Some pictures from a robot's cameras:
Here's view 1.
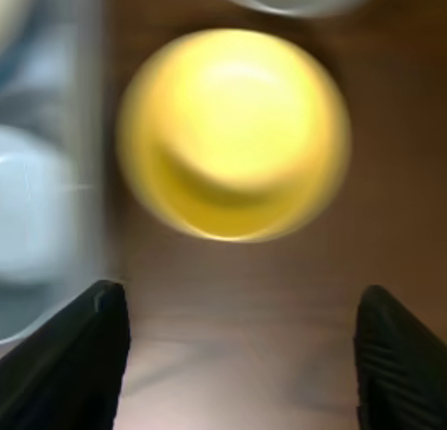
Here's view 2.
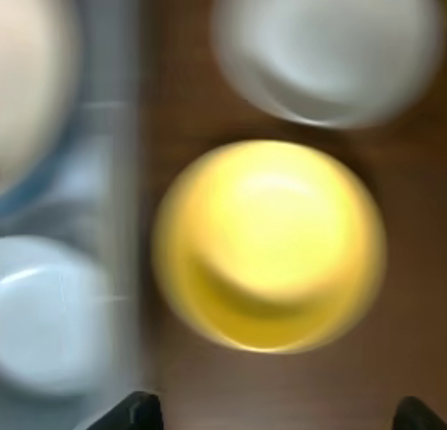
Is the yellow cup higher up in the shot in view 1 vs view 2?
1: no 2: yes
2
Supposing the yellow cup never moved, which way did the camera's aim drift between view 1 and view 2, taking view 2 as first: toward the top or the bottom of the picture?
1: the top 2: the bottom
2
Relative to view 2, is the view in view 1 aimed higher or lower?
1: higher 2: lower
2
